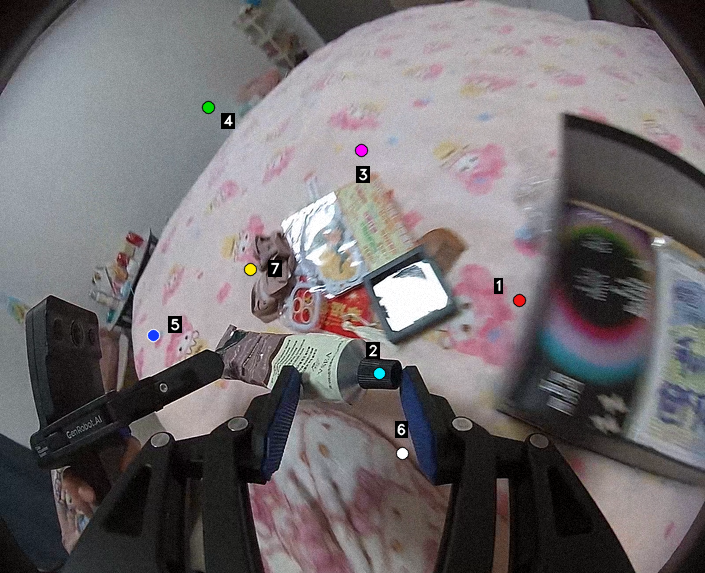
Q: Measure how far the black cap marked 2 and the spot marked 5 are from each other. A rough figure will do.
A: About 20 in.
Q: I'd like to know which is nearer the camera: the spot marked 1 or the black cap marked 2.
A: The black cap marked 2.
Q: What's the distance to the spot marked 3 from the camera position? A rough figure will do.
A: About 14 in.
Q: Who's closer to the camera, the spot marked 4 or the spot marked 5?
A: The spot marked 5.
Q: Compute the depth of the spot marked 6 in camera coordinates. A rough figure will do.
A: About 8 in.
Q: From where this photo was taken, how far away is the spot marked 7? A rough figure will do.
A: About 15 in.
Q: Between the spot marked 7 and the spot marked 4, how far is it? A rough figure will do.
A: About 78 in.
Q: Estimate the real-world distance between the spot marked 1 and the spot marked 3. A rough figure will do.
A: About 11 in.
